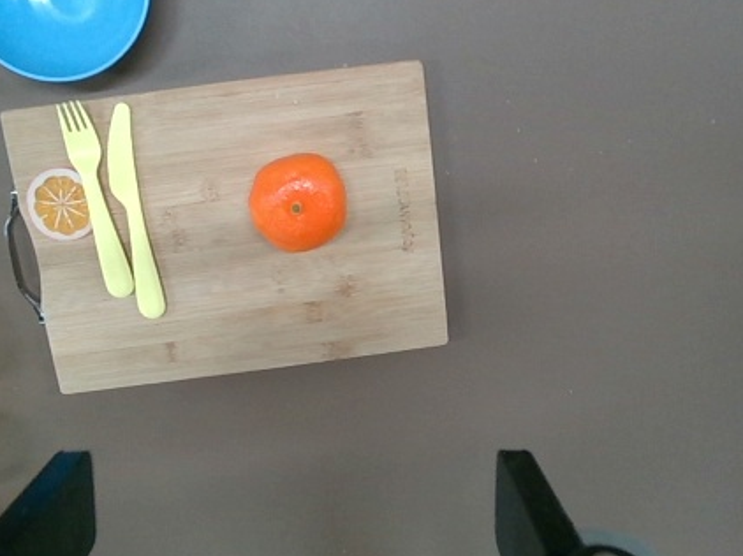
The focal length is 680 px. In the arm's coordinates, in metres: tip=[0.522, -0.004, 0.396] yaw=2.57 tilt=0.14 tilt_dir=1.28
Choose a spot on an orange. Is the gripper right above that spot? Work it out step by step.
Orange: pixel (296, 199)
Where the gripper would land: (306, 191)
Error right in the image: about -0.008 m
Error up in the image: about -0.005 m
Image right, in the arm's axes = (cos(yaw), sin(yaw)) = (cos(2.57), sin(2.57)) = (-0.841, 0.541)
Image up, in the arm's axes = (-sin(yaw), cos(yaw)) = (-0.541, -0.841)
Move = error right * image right + error up * image up = -0.008 * (-0.841, 0.541) + (-0.005) * (-0.541, -0.841) = (0.009, 0.000) m
New position = tip + move = (0.522, -0.004) + (0.009, 0.000) = (0.531, -0.004) m
Length of the move = sqrt(0.009^2 + 0.000^2) = 0.009 m
Lined up (within 0.02 m)? 0.009 < 0.02, so yes
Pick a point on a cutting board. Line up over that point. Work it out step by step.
Cutting board: pixel (250, 307)
Where the gripper would land: (306, 191)
Error right in the image: about -0.049 m
Error up in the image: about -0.105 m
Image right, in the arm's axes = (cos(yaw), sin(yaw)) = (cos(2.57), sin(2.57)) = (-0.841, 0.541)
Image up, in the arm's axes = (-sin(yaw), cos(yaw)) = (-0.541, -0.841)
Move = error right * image right + error up * image up = -0.049 * (-0.841, 0.541) + (-0.105) * (-0.541, -0.841) = (0.098, 0.062) m
New position = tip + move = (0.522, -0.004) + (0.098, 0.062) = (0.620, 0.058) m
Length of the move = sqrt(0.098^2 + 0.062^2) = 0.116 m
Already lined up (within 0.02 m)? 0.116 >= 0.02, so no
